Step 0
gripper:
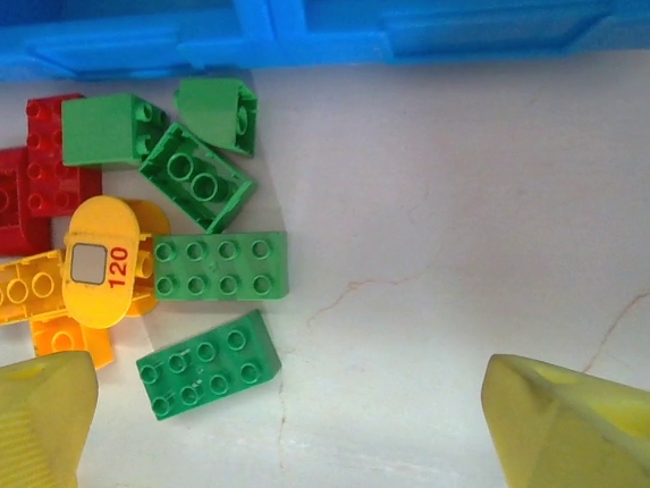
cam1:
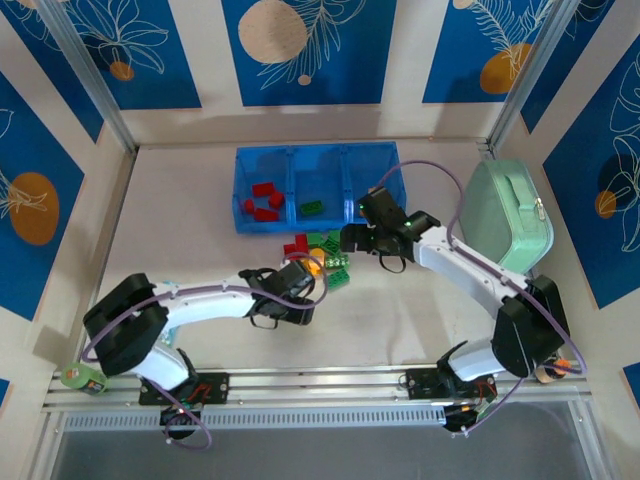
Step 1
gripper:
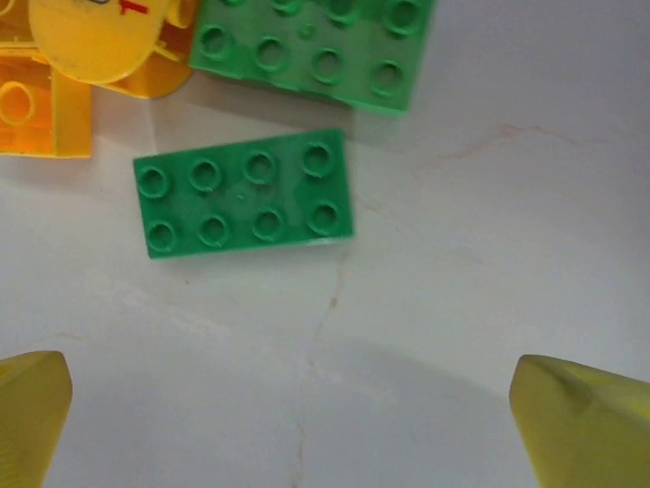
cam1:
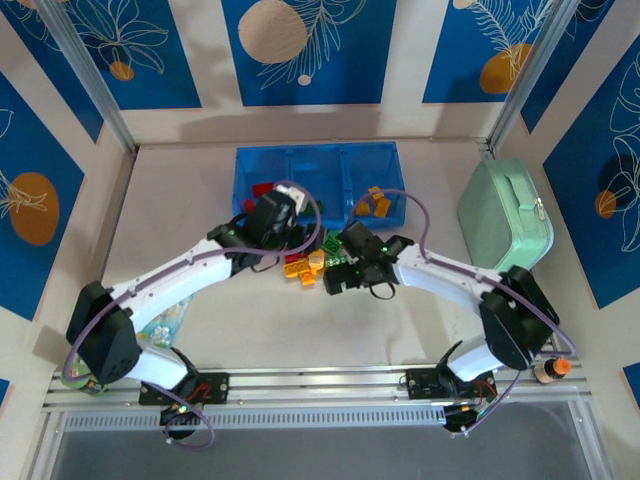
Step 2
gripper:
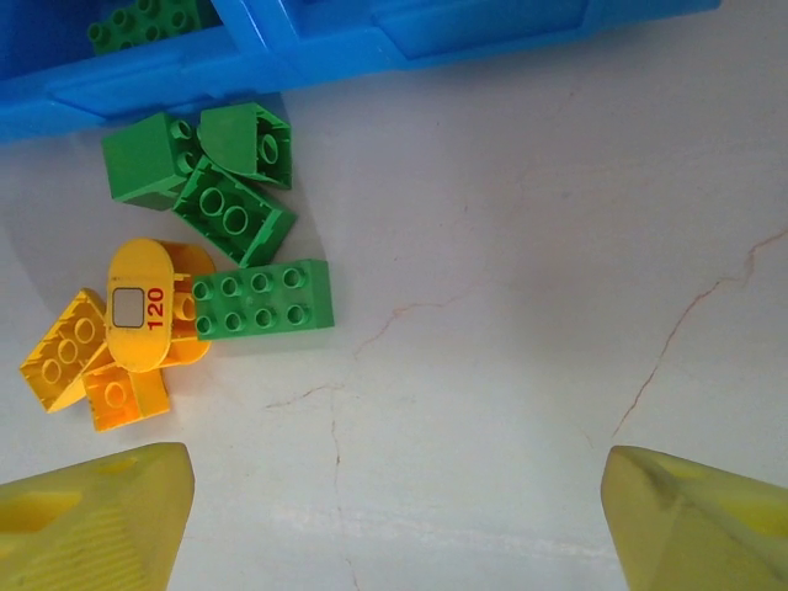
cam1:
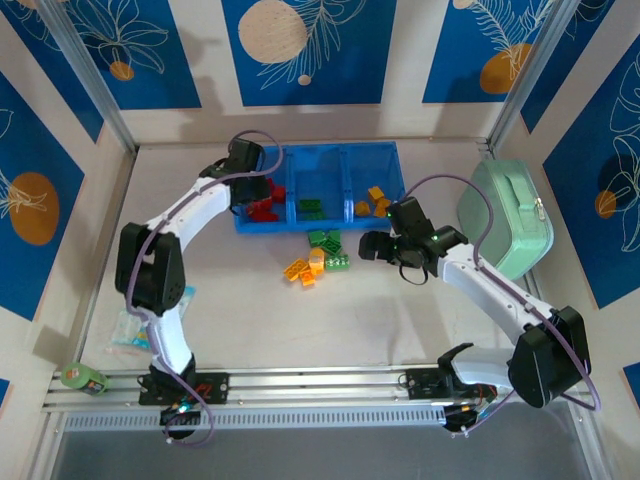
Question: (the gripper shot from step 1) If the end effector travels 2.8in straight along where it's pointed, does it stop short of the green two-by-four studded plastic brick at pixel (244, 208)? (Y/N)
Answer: N

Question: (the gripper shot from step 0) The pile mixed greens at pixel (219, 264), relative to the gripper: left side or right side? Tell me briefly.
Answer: Left.

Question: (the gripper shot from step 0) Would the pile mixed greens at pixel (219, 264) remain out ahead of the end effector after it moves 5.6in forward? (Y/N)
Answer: N

